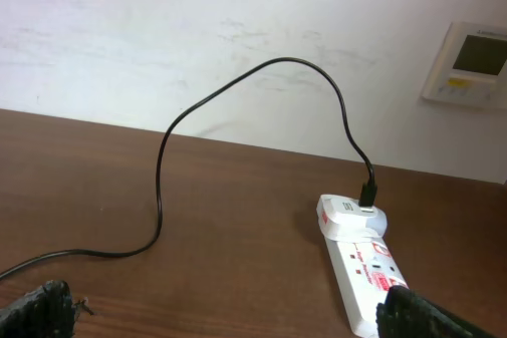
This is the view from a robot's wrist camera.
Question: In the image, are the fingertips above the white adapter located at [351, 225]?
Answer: no

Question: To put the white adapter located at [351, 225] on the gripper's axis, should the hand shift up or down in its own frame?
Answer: down

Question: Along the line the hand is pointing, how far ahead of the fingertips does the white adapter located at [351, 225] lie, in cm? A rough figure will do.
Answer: 23 centimetres

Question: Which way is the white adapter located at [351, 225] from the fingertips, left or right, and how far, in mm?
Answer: 132 millimetres to the right

